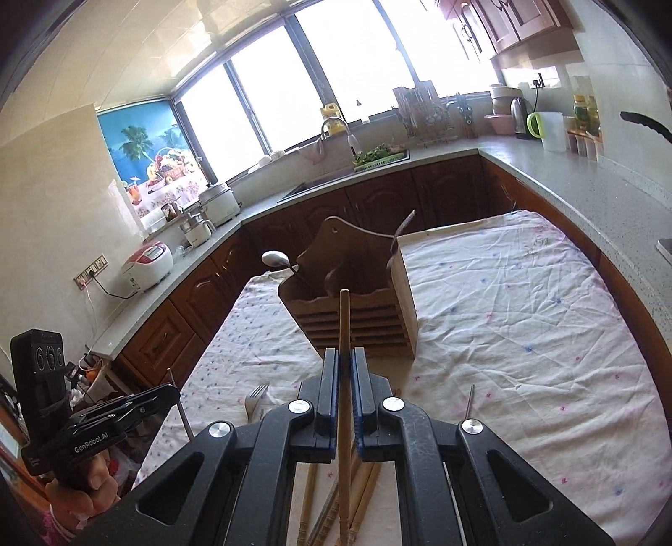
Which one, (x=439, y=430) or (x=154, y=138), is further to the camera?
(x=154, y=138)

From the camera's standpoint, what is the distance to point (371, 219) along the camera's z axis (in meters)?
1.332

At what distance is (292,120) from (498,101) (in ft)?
4.970

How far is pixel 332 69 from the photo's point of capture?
1.408 meters

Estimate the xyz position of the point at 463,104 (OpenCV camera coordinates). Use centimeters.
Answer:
(70.7, -106.2, 108.8)

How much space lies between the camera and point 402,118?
4.167 ft

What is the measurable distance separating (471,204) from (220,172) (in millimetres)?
2169

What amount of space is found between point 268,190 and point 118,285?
1.354m

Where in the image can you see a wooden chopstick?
(344, 313)

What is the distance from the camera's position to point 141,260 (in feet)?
3.419

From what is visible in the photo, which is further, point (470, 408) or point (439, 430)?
point (470, 408)

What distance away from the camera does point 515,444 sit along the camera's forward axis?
0.174 metres

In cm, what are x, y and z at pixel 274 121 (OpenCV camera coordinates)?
(-54.6, -137.1, 175.8)

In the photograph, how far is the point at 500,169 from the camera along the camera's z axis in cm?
75.3

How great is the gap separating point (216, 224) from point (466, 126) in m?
1.827

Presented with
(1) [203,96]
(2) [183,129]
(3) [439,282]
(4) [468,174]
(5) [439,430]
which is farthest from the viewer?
(2) [183,129]

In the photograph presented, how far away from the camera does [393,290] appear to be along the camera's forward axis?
261 mm

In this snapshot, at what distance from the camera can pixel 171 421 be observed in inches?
14.53
